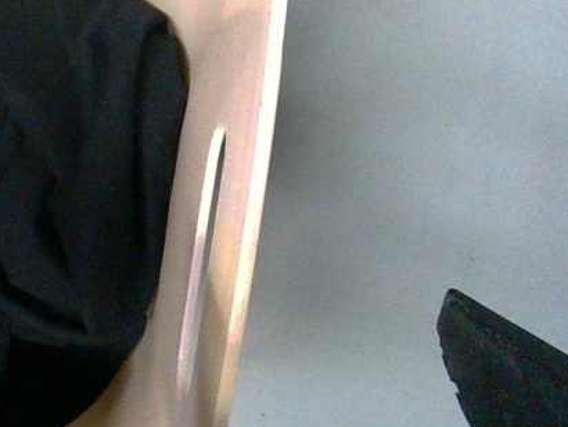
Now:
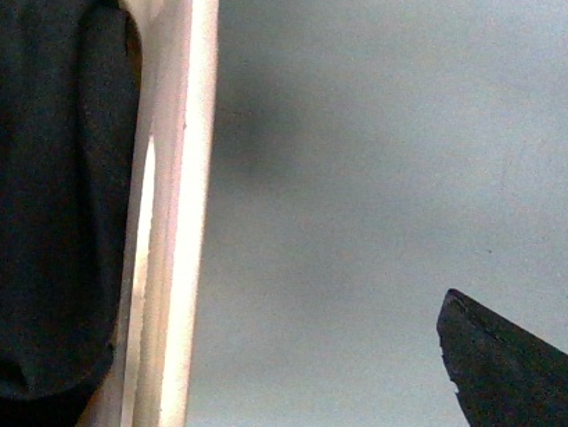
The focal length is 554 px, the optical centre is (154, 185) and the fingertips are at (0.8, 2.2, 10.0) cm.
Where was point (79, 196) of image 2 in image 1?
[134, 182]
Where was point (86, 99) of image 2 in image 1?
[145, 105]
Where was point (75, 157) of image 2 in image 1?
[133, 150]
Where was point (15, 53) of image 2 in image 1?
[85, 65]
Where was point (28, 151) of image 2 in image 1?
[96, 143]
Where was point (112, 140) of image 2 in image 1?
[164, 139]
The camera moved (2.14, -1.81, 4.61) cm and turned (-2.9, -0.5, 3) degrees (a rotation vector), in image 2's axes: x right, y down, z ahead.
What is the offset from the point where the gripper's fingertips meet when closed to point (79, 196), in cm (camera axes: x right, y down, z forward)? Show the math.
Match in image 1: (134, 182)
Lens distortion: small
With the camera's turn undone = (134, 182) rotated by (2.9, 0.5, -3) degrees = (138, 155)
Parallax in x = 138 - 79 = 59 px
Pixels from centre = 138 - 154 = -16 px
Depth = (focal length × move right - pixels from centre × move ahead) / parallax = (554 × 2.14 - (-16) × 4.61) / 59 = (1185.56 - (-73.76)) / 59 = 1259.32 / 59 = 21.3 cm
Right of the camera = (x - centre x) × depth / focal length = (79 - 154) × 21.3 / 554 = -2.9 cm
Down from the camera = (y - centre y) × depth / focal length = (196 - 185) × 21.3 / 554 = 0.4 cm
From the fingertips = (right, down, depth) - fingertips = (-2.9, 0.4, 21.3) - (0.8, 2.2, 10.0) = (-3.7, -1.8, 11.3) cm
Would closing now pinch that exact spot? no
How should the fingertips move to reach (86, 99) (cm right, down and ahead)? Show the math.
Match in image 1: (145, 105)
Lens distortion: small
With the camera's turn undone = (145, 105) rotated by (2.9, 0.5, -3) degrees = (145, 77)
Parallax in x = 145 - 86 = 59 px
Pixels from centre = 145 - 154 = -9 px
Depth = (focal length × move right - pixels from centre × move ahead) / parallax = (554 × 2.14 - (-9) × 4.61) / 59 = (1185.56 - (-41.49)) / 59 = 1227.05 / 59 = 20.8 cm
Right of the camera = (x - centre x) × depth / focal length = (86 - 154) × 20.8 / 554 = -2.6 cm
Down from the camera = (y - centre y) × depth / focal length = (99 - 185) × 20.8 / 554 = -3.2 cm
From the fingertips = (right, down, depth) - fingertips = (-2.6, -3.2, 20.8) - (0.8, 2.2, 10.0) = (-3.4, -5.4, 10.8) cm
Would closing now pinch that exact spot? no
